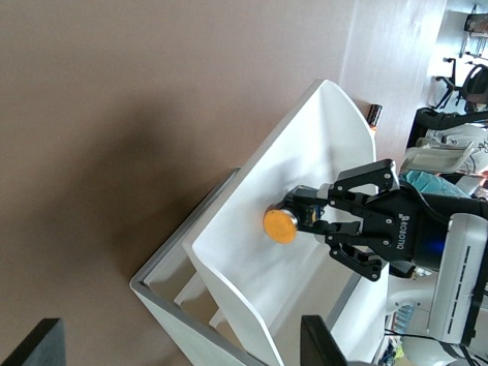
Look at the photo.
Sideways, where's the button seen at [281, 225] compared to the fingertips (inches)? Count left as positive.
-3.3
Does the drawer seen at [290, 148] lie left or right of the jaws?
right
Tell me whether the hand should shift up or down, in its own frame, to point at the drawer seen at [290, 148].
up
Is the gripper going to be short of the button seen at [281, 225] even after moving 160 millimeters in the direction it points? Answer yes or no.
Yes
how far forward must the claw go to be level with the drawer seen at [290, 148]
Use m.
0.276
